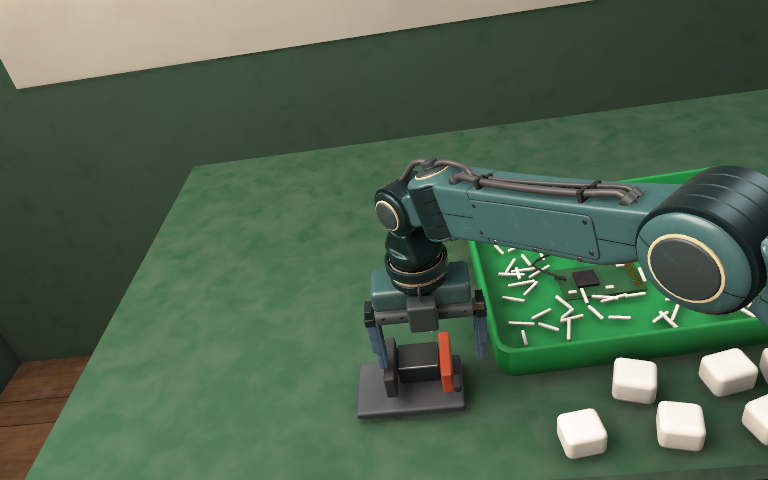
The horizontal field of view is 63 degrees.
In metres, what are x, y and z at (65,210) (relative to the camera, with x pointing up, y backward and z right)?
(0.085, -1.802, -0.922)

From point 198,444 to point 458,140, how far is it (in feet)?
2.798

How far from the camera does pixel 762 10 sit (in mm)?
1431

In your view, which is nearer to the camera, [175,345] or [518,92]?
[175,345]

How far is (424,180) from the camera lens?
56.5 cm

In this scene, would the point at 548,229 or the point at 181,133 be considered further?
the point at 181,133

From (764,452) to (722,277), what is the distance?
458 mm

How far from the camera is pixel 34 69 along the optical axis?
1.546 meters

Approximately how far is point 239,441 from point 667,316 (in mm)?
599

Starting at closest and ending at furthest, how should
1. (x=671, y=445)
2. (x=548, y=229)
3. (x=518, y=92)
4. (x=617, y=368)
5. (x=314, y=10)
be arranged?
(x=548, y=229), (x=671, y=445), (x=617, y=368), (x=314, y=10), (x=518, y=92)

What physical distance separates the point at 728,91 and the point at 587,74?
14.13 inches

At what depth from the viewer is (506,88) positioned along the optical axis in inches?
61.21

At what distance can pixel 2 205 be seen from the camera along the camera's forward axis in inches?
70.71

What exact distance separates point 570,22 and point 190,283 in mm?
1036

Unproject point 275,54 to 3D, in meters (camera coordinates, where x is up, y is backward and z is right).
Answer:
(0.452, -1.516, -0.264)

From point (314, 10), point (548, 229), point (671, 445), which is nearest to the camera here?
point (548, 229)

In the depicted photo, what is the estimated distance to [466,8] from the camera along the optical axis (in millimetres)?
1437

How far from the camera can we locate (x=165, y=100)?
5.227 feet

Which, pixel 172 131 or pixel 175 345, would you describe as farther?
pixel 172 131

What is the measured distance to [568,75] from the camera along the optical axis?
60.30 inches

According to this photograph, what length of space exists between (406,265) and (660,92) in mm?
1187

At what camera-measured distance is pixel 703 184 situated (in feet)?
1.232

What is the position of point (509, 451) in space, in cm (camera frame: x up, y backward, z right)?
(-25.1, -73.9, 14.9)
